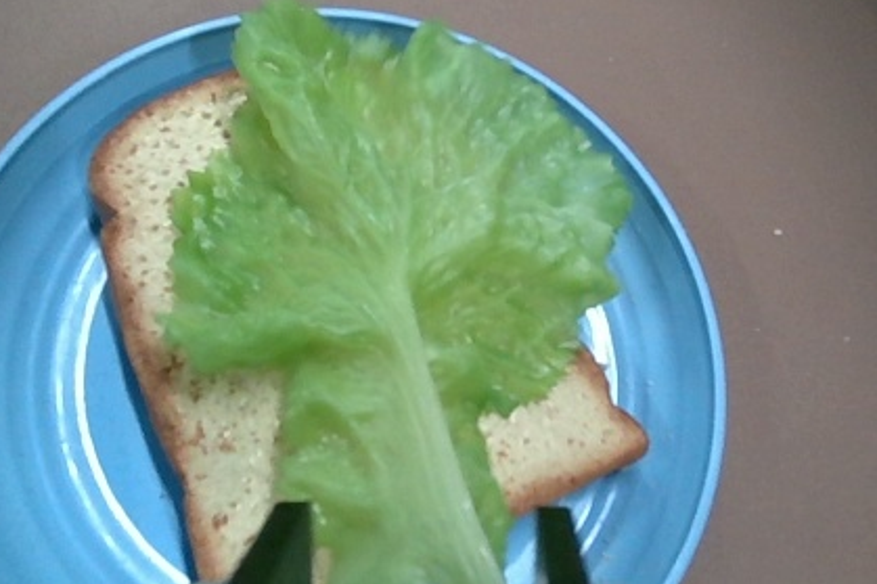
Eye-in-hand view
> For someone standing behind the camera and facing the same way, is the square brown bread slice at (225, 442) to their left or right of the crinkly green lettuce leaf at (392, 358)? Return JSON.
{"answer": "left"}
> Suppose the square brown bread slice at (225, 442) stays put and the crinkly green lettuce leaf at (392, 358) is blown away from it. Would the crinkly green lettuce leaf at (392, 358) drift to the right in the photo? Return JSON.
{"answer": "yes"}
